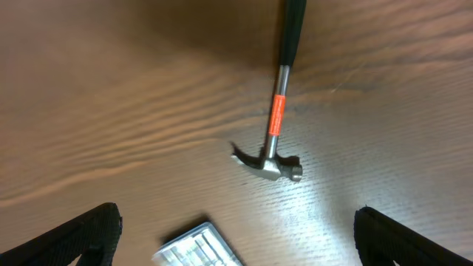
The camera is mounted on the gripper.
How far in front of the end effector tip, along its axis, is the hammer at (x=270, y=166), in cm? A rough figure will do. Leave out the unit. 12
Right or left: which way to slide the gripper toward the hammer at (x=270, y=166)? right
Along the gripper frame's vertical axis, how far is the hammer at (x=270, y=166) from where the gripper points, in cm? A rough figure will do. 5 down
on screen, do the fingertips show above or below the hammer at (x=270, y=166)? below
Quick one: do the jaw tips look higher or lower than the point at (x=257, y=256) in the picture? higher
